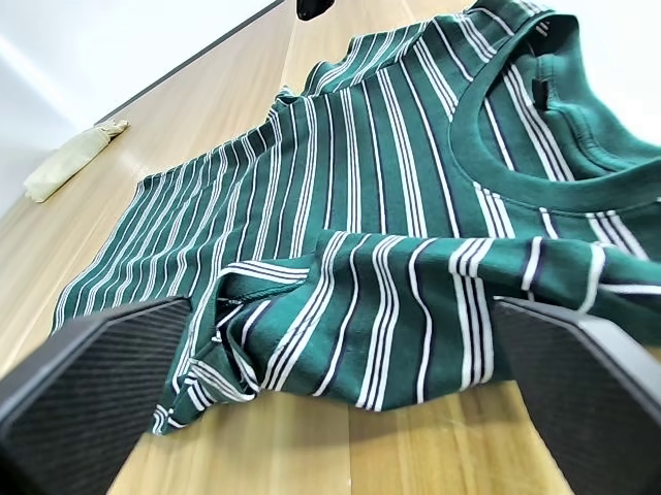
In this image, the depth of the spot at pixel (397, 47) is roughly 28 centimetres.
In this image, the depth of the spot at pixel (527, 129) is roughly 17 centimetres.
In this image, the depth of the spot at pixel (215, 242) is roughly 24 centimetres.
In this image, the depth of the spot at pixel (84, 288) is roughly 28 centimetres.
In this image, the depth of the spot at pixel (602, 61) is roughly 17 centimetres.
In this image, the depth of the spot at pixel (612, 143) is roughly 14 centimetres.
